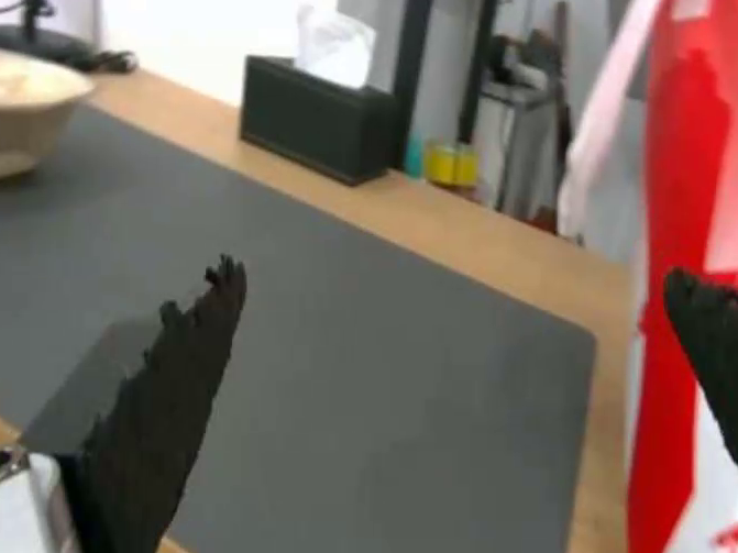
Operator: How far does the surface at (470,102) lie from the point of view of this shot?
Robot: 1.435 meters from the camera.
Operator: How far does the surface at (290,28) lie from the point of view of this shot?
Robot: 0.921 meters from the camera.
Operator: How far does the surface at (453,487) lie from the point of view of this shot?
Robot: 0.319 meters from the camera.
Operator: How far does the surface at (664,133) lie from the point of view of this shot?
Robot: 0.249 meters from the camera.
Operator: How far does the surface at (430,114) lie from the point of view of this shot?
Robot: 1.183 meters from the camera.
